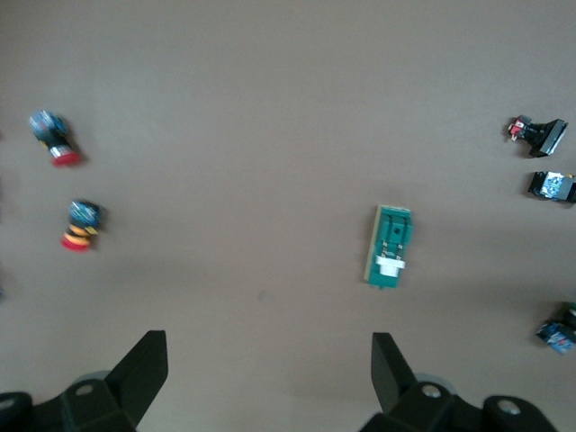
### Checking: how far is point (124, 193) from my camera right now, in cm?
54.9

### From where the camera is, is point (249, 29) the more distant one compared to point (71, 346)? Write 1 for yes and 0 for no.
0

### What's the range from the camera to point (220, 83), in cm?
51.9

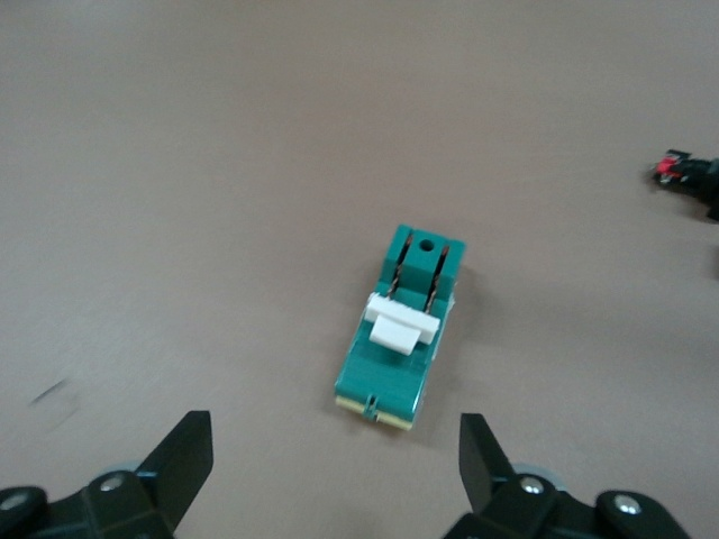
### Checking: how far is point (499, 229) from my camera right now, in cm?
31.7

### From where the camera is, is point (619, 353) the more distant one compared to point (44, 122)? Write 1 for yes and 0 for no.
0

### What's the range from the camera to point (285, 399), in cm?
24.6

